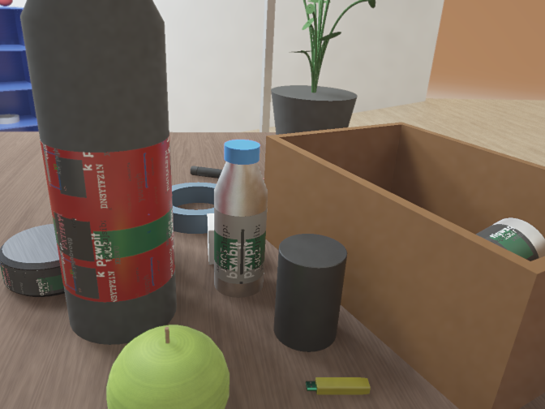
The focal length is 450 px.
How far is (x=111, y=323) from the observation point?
339 mm

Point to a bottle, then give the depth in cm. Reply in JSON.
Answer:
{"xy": [240, 221], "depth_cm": 38.0}

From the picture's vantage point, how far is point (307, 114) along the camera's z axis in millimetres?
668

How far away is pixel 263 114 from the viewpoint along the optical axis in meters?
1.91

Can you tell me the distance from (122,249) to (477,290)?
238mm

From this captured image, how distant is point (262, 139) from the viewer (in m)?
0.91

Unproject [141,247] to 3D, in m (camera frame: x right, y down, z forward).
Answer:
(-0.095, 0.031, 0.324)

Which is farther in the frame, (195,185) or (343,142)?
(195,185)

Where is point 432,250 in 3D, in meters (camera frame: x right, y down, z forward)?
(0.109, 0.031, 0.305)

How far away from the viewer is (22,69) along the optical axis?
2146 mm

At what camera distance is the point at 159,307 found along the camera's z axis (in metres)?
0.36

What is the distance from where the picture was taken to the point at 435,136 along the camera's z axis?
519 mm

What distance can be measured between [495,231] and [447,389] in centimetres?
15.4

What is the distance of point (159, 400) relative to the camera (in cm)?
23.5

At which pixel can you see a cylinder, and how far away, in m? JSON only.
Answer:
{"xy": [309, 291], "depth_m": 0.327}

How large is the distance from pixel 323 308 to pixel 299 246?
0.05 meters

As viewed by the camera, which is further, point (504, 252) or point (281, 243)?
point (281, 243)

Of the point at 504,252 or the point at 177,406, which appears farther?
the point at 504,252

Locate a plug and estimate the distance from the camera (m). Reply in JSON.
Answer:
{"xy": [339, 385], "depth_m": 0.311}

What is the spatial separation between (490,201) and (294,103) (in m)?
0.31
